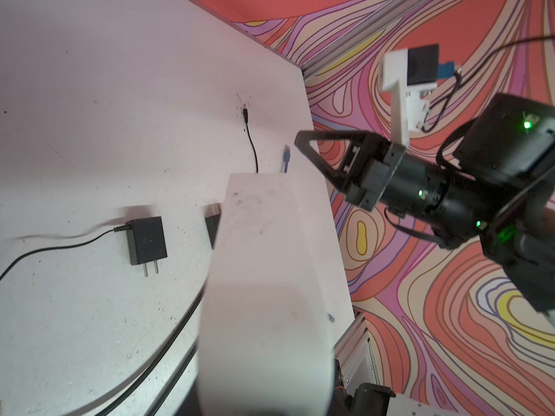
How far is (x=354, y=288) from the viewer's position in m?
0.744

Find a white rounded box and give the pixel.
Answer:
(263, 269)

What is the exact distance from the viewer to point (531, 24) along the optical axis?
482mm

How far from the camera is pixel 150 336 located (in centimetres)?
26.8

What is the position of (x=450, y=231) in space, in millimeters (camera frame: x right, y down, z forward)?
(179, 23, 258)

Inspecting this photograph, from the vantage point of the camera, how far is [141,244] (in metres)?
0.254

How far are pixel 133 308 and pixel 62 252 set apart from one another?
9.2 cm

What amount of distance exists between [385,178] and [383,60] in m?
0.106

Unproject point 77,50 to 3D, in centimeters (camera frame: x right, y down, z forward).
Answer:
(-23.9, -17.6, 25.7)

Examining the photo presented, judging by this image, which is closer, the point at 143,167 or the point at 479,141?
the point at 479,141

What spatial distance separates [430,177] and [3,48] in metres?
0.441

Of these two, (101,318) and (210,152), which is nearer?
(101,318)

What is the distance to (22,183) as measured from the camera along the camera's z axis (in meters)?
0.203

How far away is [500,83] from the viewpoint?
1.683 feet

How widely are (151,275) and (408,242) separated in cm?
61.3

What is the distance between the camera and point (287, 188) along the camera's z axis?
94 mm

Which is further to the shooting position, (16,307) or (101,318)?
(101,318)

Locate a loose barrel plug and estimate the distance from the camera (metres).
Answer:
[245,115], 0.471 metres

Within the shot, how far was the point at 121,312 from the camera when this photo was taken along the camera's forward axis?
25.0 cm
